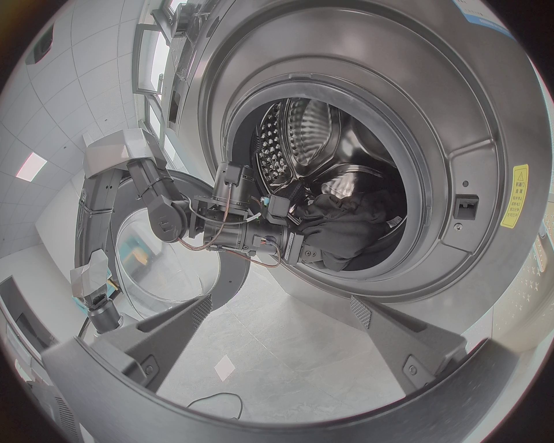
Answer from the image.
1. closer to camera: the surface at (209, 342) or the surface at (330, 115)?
the surface at (330, 115)
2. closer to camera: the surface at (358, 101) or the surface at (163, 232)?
the surface at (358, 101)
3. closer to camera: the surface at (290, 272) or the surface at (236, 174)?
the surface at (236, 174)
